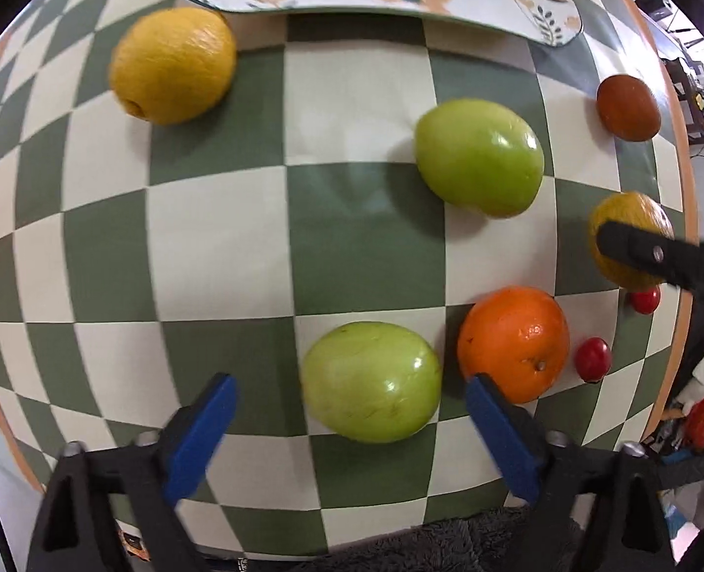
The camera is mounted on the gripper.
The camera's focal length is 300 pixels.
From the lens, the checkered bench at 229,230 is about 5.5 inches away.
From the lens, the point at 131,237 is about 5.3 inches away.
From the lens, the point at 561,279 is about 6.3 inches away.
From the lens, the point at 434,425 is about 6.6 inches away.
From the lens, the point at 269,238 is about 5.6 inches away.
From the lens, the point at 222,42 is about 3.6 inches away.
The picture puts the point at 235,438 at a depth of 6.2 inches.
